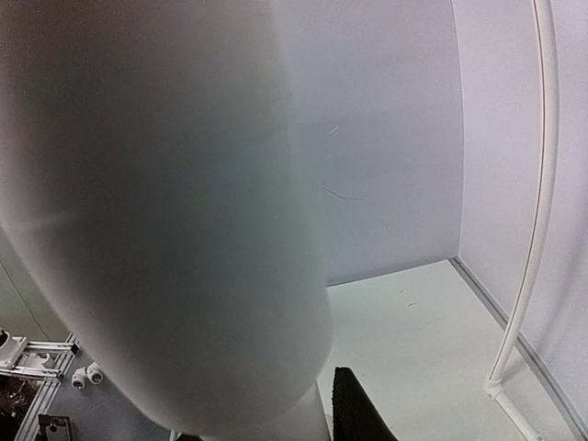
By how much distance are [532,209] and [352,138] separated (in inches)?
18.70

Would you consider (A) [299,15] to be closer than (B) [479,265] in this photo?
Yes

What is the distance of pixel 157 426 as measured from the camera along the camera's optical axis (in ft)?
1.842

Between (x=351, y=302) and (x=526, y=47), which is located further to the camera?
(x=351, y=302)

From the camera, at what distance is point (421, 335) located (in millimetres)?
695

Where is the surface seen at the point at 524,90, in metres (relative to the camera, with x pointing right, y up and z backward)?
(0.494, 0.273, -0.491)

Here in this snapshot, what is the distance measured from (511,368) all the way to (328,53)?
847mm

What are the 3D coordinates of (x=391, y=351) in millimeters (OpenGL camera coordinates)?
(247, -304, -673)

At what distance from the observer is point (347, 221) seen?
88.3cm

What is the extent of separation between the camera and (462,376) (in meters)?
0.558

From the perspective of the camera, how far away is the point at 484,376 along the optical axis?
539 millimetres

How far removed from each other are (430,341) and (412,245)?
342 mm

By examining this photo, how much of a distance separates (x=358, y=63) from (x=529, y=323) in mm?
761

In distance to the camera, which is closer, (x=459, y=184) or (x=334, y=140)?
(x=334, y=140)

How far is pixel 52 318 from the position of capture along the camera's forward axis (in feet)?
4.828

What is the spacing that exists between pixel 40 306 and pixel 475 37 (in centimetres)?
230.7

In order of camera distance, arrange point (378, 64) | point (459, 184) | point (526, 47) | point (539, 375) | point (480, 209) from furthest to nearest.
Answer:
point (459, 184) > point (480, 209) > point (378, 64) > point (539, 375) > point (526, 47)

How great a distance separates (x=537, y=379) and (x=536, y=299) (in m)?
0.184

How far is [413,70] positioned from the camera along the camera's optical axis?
0.714m

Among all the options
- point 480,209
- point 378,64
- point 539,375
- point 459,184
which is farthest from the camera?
point 459,184

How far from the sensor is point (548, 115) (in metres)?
0.271

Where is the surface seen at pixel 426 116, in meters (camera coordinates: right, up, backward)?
(0.380, 0.285, -0.769)

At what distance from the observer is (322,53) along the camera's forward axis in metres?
0.686
